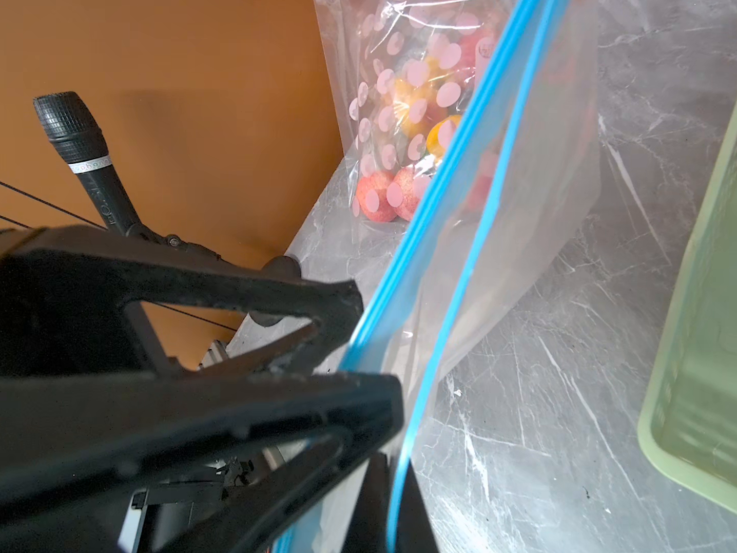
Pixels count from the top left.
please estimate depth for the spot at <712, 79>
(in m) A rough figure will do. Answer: 0.29
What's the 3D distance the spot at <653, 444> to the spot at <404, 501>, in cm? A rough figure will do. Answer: 18
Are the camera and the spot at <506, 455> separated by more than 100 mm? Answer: Yes
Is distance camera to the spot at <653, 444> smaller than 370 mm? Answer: Yes
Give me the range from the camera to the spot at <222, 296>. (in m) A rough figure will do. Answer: 0.09
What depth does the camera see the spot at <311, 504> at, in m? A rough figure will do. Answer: 0.07
